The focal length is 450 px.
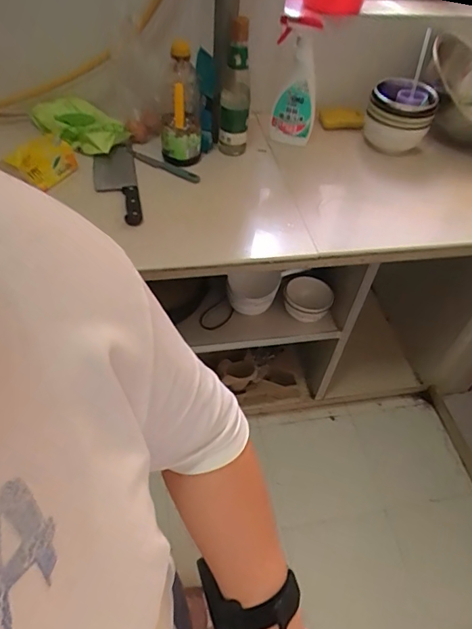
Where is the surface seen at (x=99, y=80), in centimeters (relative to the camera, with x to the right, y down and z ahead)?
(-30.0, -51.4, 99.2)

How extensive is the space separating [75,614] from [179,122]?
2.874 ft

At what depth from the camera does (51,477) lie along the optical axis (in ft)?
0.629

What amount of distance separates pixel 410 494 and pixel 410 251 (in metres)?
0.841

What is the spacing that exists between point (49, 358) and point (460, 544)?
1426 millimetres

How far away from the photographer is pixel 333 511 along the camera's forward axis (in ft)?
4.197

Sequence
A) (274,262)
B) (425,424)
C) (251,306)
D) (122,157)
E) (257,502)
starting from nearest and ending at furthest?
(257,502) → (274,262) → (122,157) → (251,306) → (425,424)

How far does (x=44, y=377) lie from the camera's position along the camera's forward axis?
0.193 meters

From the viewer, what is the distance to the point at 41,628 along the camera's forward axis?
181 millimetres

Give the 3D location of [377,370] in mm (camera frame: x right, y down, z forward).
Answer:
(479, 189, 1530)

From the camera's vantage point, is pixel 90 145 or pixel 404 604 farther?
pixel 404 604

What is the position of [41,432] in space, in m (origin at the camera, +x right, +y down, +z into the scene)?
(-0.081, 0.049, 0.189)

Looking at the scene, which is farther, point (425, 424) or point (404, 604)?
point (425, 424)

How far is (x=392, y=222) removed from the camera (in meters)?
1.278

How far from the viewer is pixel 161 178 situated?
112.4cm

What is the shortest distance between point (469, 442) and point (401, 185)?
836 mm

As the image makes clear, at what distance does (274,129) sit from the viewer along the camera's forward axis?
1105 mm

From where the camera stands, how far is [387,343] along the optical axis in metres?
1.531

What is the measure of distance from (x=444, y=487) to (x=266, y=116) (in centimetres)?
118.7

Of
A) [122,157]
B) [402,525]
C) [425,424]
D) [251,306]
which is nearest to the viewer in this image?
[122,157]

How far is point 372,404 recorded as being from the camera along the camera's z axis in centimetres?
156.6

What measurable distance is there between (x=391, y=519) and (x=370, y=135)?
3.494 feet

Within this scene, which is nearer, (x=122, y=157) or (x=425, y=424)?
(x=122, y=157)
